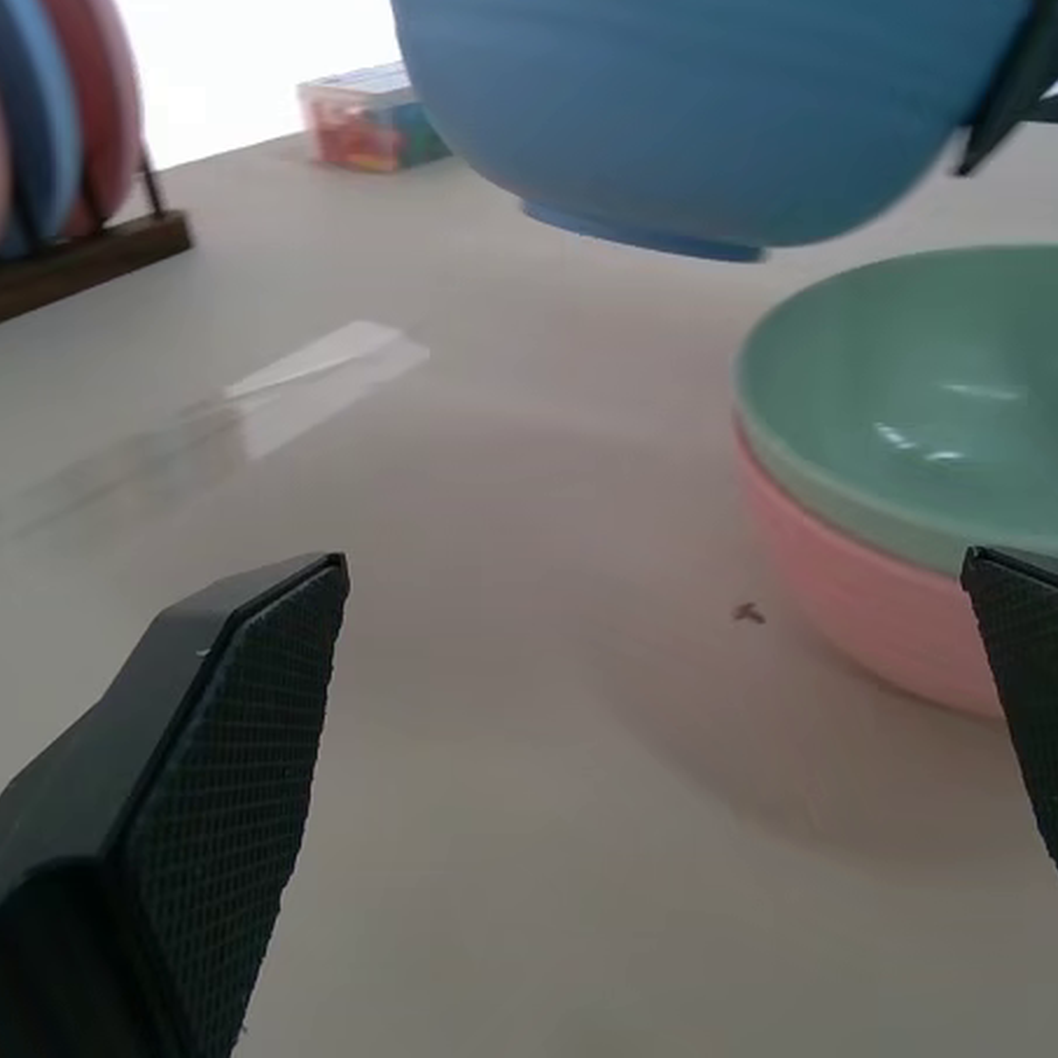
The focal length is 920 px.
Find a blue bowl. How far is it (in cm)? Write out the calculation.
Pixel: (727, 99)
Opposite edges: (421, 98), (979, 98)
Span in the image = 979 - 421 = 558 px
Physical span ≈ 11.7 cm
Distance from the camera = focal length * physical span / span in the image = 920 * 11.7 / 558 = 19.3 cm
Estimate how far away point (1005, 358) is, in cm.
26.6
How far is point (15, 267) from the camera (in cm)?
47.8
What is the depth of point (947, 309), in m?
0.263
